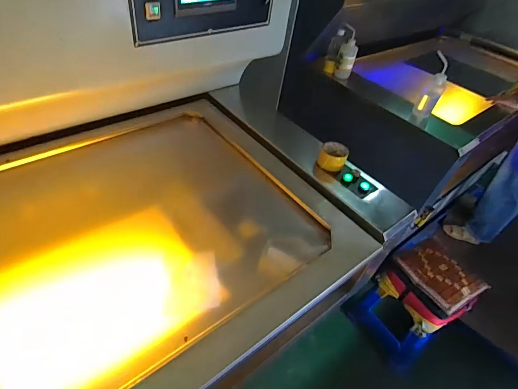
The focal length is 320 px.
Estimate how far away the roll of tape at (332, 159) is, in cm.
101.9
